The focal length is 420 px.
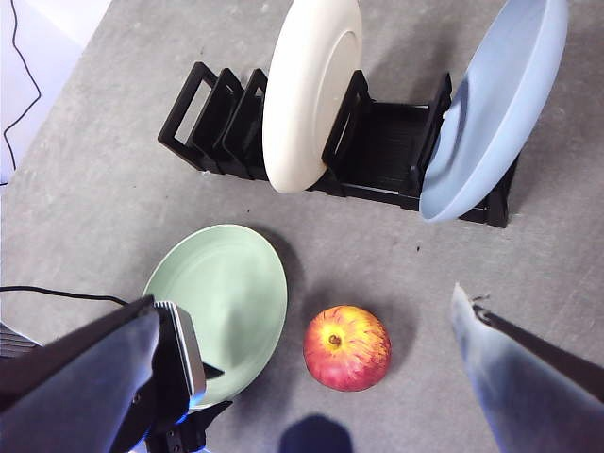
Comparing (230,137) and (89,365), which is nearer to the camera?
(89,365)

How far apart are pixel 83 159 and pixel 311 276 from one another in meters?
0.493

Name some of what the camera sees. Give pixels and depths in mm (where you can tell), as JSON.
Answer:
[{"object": "cream-white plate", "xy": [311, 90], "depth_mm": 337}, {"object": "plate rack", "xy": [377, 152], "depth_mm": 473}, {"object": "blue plate", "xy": [495, 105]}, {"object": "green plate", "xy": [219, 297], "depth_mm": 494}, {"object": "black cable", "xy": [58, 293]}, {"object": "apple", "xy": [346, 346], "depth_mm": 347}]

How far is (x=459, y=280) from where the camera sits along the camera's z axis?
38.9cm

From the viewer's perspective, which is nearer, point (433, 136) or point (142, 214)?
point (433, 136)

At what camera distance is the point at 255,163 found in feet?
1.735

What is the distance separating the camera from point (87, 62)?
83.6cm

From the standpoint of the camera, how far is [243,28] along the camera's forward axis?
66.6 centimetres

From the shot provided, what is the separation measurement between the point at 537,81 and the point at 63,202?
698 millimetres

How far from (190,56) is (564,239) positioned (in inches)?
23.83

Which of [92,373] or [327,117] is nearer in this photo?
[92,373]

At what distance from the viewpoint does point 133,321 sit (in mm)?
107

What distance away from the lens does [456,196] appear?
291 mm

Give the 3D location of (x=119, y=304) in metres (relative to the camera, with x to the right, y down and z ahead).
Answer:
(-0.248, 0.104, 0.558)

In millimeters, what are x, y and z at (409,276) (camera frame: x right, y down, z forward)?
(96, 49, 411)

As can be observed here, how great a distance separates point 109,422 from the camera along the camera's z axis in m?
0.099

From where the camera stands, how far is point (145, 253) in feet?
1.884
